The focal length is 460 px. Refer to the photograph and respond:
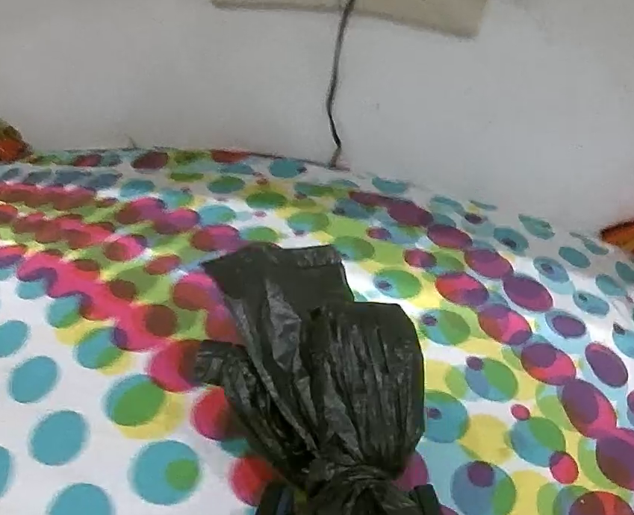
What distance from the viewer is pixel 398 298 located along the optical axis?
21.5cm

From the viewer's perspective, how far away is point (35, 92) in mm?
331

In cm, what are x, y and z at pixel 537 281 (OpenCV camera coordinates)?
(12.6, 0.9, 24.1)

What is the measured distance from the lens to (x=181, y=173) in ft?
1.009

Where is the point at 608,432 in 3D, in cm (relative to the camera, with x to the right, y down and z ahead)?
(12.6, 6.9, 15.5)

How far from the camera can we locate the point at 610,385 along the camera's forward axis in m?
0.178

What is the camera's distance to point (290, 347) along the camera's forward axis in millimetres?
120

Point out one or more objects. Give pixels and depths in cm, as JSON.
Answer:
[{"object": "knotted black plastic bag", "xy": [334, 381], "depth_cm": 10.9}, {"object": "dotted cloth", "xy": [20, 456], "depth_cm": 12.9}]

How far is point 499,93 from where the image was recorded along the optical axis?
27.2 cm

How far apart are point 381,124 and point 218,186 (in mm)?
117

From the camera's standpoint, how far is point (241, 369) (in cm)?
11.9

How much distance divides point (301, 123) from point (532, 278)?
0.187 m

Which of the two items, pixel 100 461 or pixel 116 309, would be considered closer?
pixel 100 461

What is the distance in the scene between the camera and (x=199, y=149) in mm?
341

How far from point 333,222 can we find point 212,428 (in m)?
0.149

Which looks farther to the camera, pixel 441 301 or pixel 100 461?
pixel 441 301

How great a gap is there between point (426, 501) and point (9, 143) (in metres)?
0.441

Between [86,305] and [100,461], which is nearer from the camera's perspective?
[100,461]
